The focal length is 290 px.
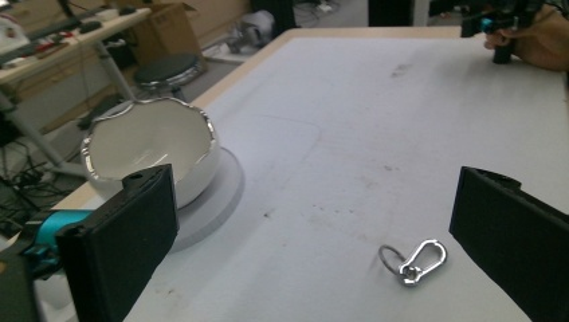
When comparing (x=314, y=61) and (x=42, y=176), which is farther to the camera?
(x=42, y=176)

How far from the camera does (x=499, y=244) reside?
7.5 cm

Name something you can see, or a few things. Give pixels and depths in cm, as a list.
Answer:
- clip (415, 258): 24.3 cm

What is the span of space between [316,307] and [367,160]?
0.187 m

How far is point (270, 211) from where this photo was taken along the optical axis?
0.315 m

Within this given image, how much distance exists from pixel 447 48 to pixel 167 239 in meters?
0.643

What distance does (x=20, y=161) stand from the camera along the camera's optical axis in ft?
5.807

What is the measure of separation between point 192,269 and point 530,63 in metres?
0.562

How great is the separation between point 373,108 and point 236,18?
307.4 cm

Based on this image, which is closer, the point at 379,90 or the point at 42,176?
the point at 379,90

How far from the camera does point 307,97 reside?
51.1cm

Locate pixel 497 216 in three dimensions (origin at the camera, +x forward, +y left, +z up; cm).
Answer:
(7.6, -5.7, -1.5)

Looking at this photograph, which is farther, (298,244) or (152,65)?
(152,65)

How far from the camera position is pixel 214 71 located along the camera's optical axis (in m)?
2.346

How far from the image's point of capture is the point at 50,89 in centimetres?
205.3

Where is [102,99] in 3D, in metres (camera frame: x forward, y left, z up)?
(2.127, 1.331, 0.446)

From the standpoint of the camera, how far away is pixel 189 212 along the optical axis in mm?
315

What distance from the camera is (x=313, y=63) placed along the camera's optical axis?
0.628 m
